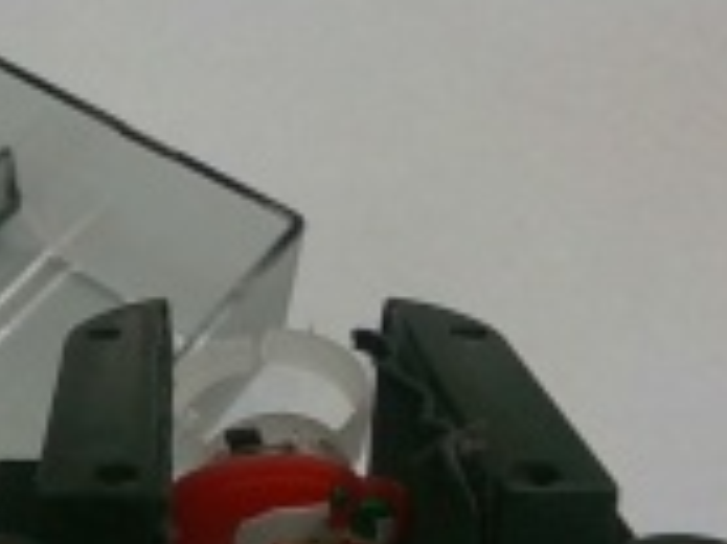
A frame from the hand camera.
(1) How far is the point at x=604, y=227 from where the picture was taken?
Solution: Approximately 25.0 cm.
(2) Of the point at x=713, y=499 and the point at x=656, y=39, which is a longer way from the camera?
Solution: The point at x=656, y=39.
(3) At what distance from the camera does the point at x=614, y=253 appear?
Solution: Approximately 24.6 cm.
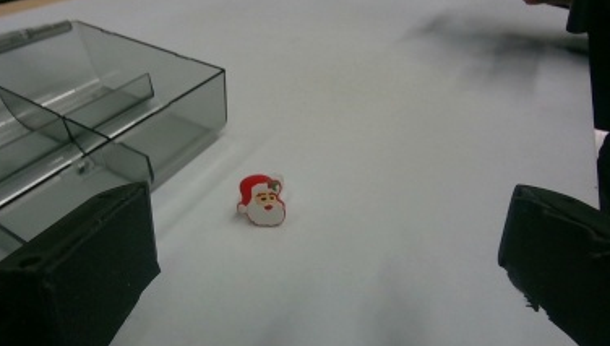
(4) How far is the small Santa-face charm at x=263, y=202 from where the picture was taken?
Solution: Approximately 16.4 cm.
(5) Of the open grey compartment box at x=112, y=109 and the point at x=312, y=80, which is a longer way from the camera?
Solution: The point at x=312, y=80.
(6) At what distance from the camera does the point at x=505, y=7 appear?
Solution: Approximately 48.1 cm.
